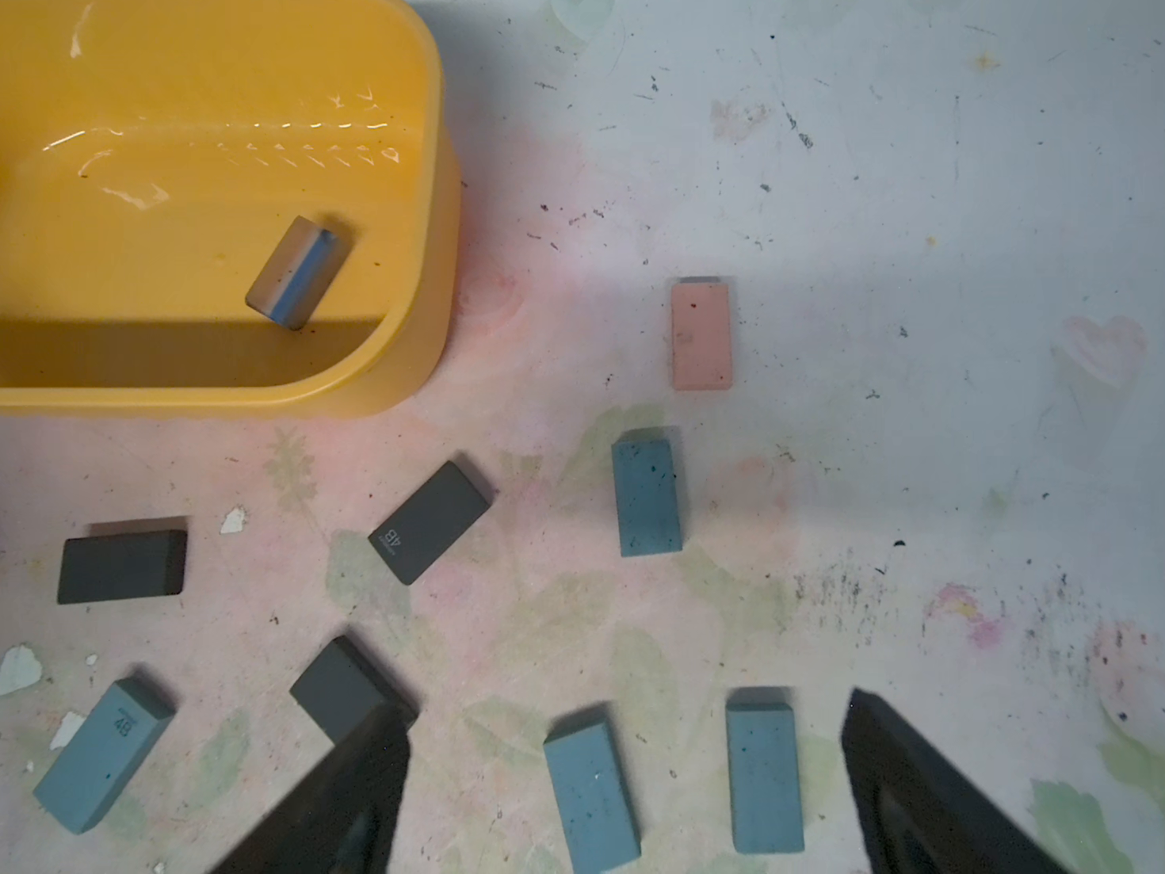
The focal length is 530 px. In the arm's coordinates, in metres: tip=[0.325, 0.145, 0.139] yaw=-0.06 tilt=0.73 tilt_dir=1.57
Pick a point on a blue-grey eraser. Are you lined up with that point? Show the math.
Blue-grey eraser: at (90, 772)
Going straight down, the gripper lands at: (629, 634)
Gap right in the image ≈ -0.205 m
Gap up in the image ≈ -0.048 m
Image right, in the arm's axes = (cos(yaw), sin(yaw)) = (cos(-0.06), sin(-0.06)) = (0.998, -0.060)
Image up, in the arm's axes = (-sin(yaw), cos(yaw)) = (0.060, 0.998)
Move = gap right × image right + gap up × image up = -0.205 × (0.998, -0.060) + (-0.048) × (0.060, 0.998) = (-0.207, -0.036) m
Goal = tip + move = (0.325, 0.145) + (-0.207, -0.036) = (0.118, 0.109) m
Distance to move = √((-0.207)² + (-0.036)²) = 0.210 m
Lined up (within 0.02 m)? 0.210 ≥ 0.02, so no
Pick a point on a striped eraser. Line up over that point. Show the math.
Striped eraser: at (301, 268)
Going straight down, the gripper lands at: (629, 634)
Gap right in the image ≈ -0.144 m
Gap up in the image ≈ 0.142 m
Image right, in the arm's axes = (cos(yaw), sin(yaw)) = (cos(-0.06), sin(-0.06)) = (0.998, -0.060)
Image up, in the arm's axes = (-sin(yaw), cos(yaw)) = (0.060, 0.998)
Move = gap right × image right + gap up × image up = -0.144 × (0.998, -0.060) + 0.142 × (0.060, 0.998) = (-0.135, 0.150) m
Goal = tip + move = (0.325, 0.145) + (-0.135, 0.150) = (0.190, 0.295) m
Distance to move = √((-0.135)² + 0.150²) = 0.202 m
Lined up to begin with (within 0.02 m)? 0.202 ≥ 0.02, so no
